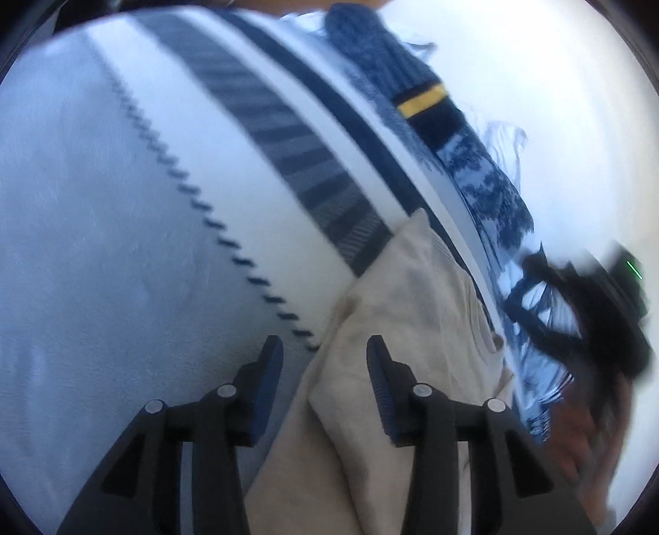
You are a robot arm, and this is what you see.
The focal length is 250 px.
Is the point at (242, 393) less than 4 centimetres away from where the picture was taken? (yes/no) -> no
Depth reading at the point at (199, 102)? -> approximately 14 centimetres
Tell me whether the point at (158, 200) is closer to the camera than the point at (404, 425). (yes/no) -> no
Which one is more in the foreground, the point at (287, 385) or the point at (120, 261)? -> the point at (120, 261)
